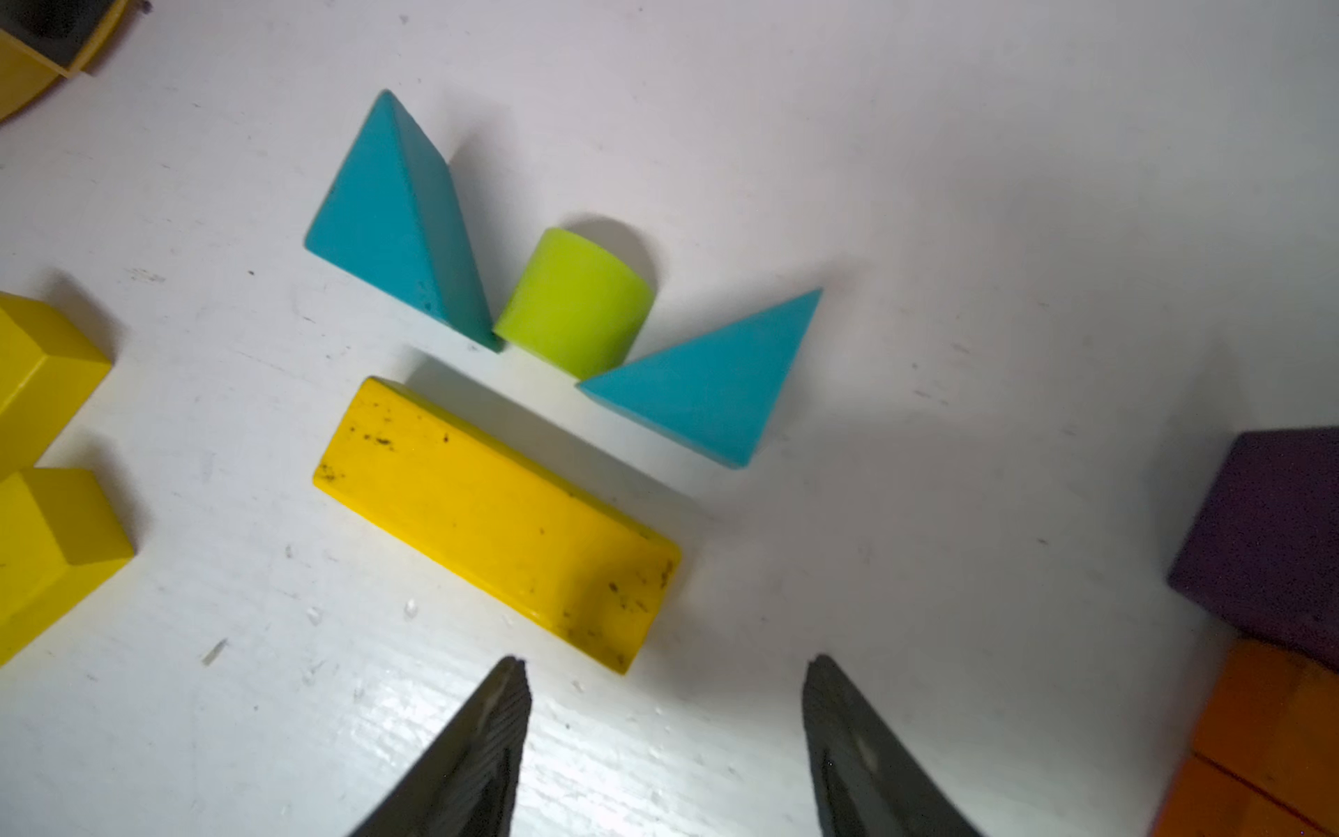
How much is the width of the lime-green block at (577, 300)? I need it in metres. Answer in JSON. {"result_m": 0.032}
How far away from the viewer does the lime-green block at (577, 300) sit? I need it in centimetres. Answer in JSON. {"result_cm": 11.6}
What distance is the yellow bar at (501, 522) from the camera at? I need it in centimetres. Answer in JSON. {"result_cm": 11.4}
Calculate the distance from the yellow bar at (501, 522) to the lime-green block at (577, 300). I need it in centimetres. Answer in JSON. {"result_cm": 5.4}
